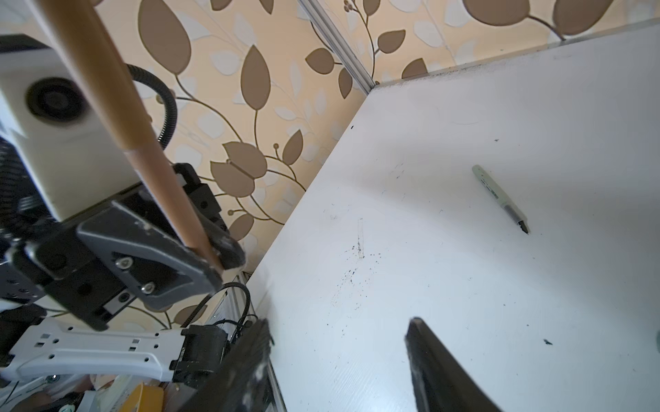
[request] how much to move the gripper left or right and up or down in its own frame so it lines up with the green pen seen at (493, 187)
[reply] The in-plane displacement from the gripper axis to the green pen seen at (493, 187) amounts to 222mm right and 42mm down.
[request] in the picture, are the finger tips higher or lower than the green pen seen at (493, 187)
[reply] In the picture, the finger tips appear lower than the green pen seen at (493, 187).
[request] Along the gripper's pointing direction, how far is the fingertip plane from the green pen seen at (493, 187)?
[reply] I'd say 240mm.
